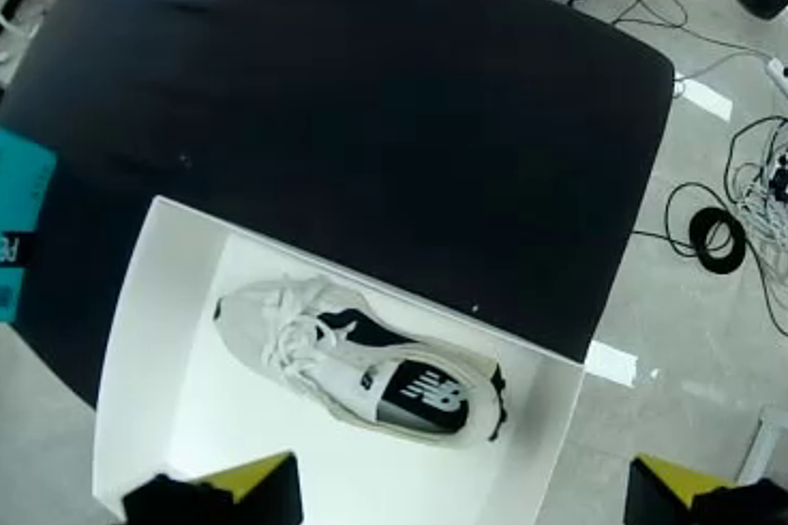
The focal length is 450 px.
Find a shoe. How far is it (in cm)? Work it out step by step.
Location: (309, 335)
Endpoints: (334, 416), (381, 322)
Apparent size = √((381 − 334)² + (416 − 322)²) = 105 px
True size ≈ 9.1 cm
Depth = focal length × true size / apparent size = 450 × 9.1 / 105 = 39.0 cm
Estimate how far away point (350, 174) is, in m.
0.453
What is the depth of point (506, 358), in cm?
44.0
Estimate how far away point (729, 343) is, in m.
1.181
